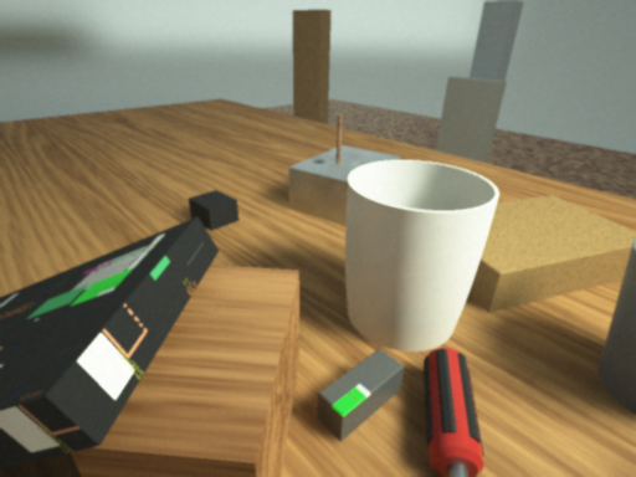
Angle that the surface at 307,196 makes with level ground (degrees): 90°
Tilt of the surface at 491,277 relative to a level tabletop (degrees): 90°
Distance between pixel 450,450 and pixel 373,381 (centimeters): 5.0 cm
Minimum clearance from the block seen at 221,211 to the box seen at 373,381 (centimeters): 24.8 cm
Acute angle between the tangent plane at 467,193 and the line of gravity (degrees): 1°
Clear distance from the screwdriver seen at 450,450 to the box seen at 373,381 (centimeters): 1.3 cm
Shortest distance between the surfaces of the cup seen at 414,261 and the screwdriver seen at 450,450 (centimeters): 1.6 cm
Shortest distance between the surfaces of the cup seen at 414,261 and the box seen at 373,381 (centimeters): 2.2 cm
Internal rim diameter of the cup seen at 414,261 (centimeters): 9.1 cm
